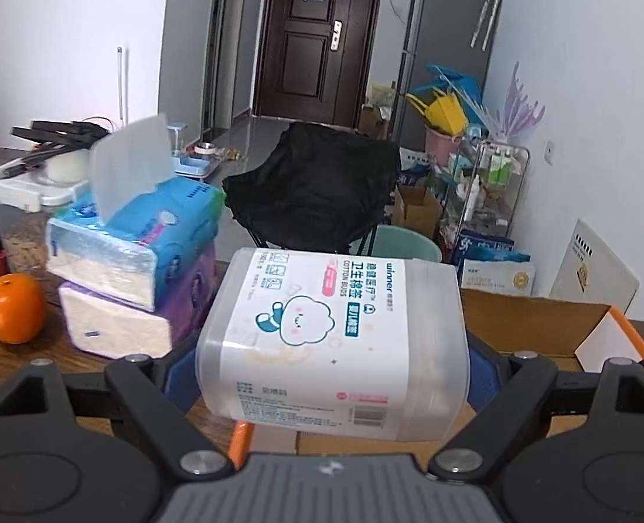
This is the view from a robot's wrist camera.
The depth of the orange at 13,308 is 300 mm.
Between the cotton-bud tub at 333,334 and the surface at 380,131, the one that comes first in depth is the cotton-bud tub at 333,334.
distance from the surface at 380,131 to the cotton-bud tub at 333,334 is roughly 3812 mm
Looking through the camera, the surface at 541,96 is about 1690 mm away.
